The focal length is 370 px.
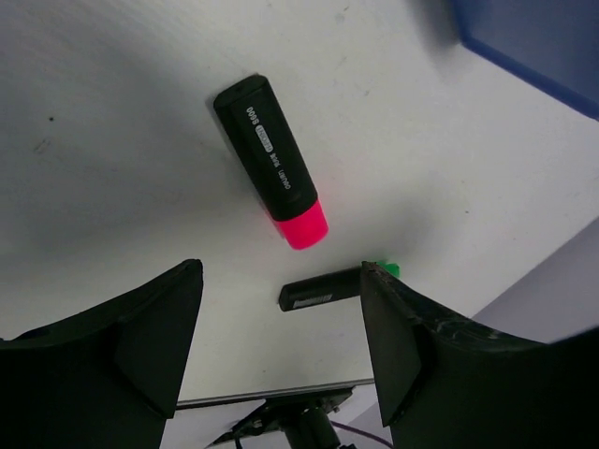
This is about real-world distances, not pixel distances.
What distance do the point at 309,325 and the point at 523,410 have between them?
0.299m

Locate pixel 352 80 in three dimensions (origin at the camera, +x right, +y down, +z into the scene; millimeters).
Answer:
(28, -68, 170)

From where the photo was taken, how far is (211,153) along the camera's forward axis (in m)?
0.164

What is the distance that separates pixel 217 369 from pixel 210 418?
10.6 cm

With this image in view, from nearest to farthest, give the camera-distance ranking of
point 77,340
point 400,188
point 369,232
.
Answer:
point 77,340
point 400,188
point 369,232

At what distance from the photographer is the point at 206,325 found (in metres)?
0.260

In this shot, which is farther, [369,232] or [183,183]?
[369,232]

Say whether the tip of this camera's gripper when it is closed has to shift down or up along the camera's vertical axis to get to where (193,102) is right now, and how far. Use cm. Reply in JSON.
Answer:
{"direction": "up", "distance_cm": 6.6}

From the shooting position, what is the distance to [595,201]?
47.8 cm

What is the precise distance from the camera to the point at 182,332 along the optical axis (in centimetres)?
12.3

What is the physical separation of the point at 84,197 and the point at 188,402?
0.260 m

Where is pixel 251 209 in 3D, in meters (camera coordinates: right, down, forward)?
(-0.022, -0.010, 0.199)

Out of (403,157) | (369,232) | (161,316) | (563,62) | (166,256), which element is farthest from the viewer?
(369,232)

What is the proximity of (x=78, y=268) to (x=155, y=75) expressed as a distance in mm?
102

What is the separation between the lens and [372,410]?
73.9 centimetres

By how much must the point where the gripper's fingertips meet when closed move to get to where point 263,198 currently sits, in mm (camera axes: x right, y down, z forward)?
(-9, -32, 37)

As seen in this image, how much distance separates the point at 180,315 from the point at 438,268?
32.8cm

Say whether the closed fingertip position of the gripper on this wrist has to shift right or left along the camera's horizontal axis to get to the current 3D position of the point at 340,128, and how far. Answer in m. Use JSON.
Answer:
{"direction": "right", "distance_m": 0.030}

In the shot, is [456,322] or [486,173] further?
[486,173]

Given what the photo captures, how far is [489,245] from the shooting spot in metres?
0.406

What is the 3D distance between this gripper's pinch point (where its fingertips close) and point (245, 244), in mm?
72

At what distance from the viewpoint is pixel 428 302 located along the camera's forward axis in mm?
99

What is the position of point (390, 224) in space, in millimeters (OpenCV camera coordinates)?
(74, -2, 278)

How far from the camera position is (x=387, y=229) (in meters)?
0.281

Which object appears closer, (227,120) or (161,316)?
(161,316)

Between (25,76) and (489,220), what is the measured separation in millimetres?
369

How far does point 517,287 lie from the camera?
61.5 centimetres
